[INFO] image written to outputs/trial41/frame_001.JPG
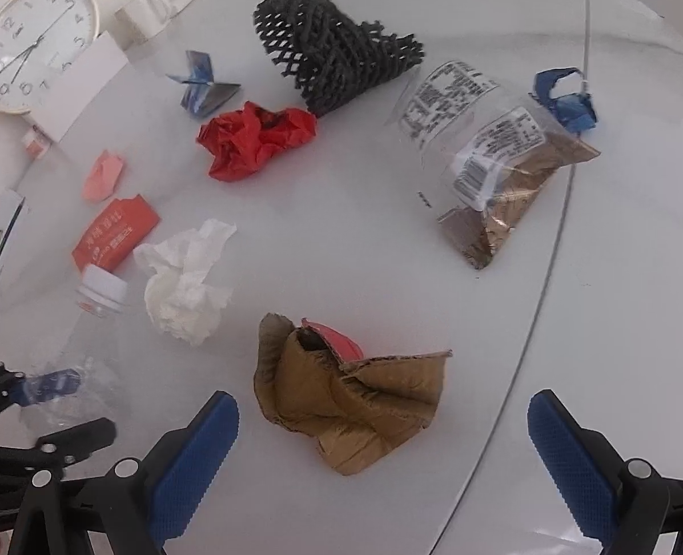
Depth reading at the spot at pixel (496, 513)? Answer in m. About 0.12 meters
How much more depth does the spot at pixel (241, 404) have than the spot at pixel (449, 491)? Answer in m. About 0.04 meters
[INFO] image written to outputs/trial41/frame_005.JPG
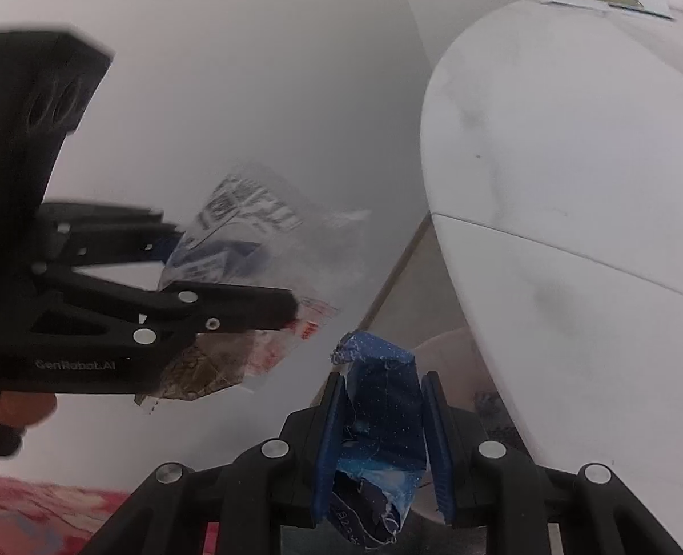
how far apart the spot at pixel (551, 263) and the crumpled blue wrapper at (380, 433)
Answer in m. About 0.18 meters
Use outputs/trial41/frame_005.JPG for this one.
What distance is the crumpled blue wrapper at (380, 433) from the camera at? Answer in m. About 0.10 meters
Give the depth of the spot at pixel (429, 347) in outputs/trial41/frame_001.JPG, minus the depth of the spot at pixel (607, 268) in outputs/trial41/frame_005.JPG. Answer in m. -0.03 meters
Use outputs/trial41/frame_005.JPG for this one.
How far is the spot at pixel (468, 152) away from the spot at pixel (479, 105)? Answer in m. About 0.08 meters
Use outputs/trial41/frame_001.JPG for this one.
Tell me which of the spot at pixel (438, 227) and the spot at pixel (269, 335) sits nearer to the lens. The spot at pixel (269, 335)
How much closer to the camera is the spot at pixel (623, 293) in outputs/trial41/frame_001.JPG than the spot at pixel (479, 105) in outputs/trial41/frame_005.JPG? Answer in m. 0.18 meters
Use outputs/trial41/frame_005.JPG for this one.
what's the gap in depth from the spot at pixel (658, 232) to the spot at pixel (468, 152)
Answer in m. About 0.11 meters
